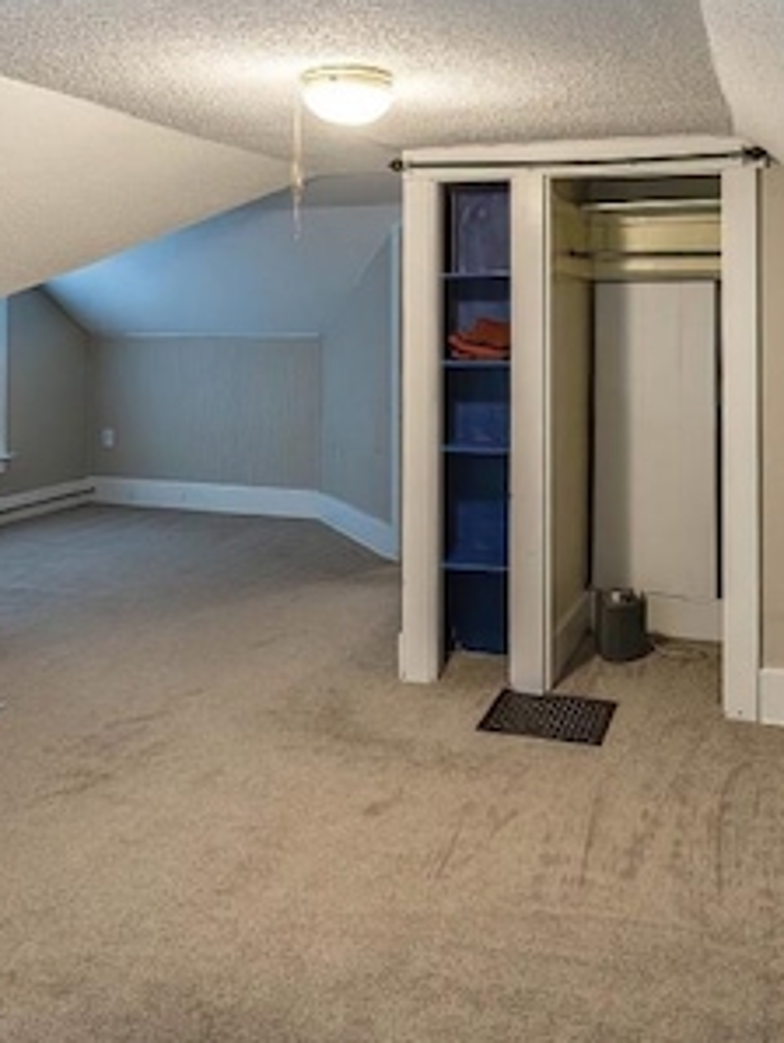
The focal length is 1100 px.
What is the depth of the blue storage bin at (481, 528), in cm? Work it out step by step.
Edges: (477, 496), (478, 566)
Real size ≈ 25.2 cm
Apparent size = √((478 − 477)² + (566 − 496)²) = 70 px
Distance = focal length × real size ÷ apparent size = 1100 × 25.2 ÷ 70 = 396.0 cm
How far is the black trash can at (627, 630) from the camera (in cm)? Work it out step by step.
Edges: (623, 588), (623, 663)
Real size ≈ 26.9 cm
Apparent size = 663 − 588 = 75 px
Distance = focal length × real size ÷ apparent size = 1100 × 26.9 ÷ 75 = 394.5 cm
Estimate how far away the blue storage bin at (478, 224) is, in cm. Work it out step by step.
Edges: (478, 184), (478, 275)
Real size ≈ 31.1 cm
Apparent size = 275 − 184 = 91 px
Distance = focal length × real size ÷ apparent size = 1100 × 31.1 ÷ 91 = 375.9 cm
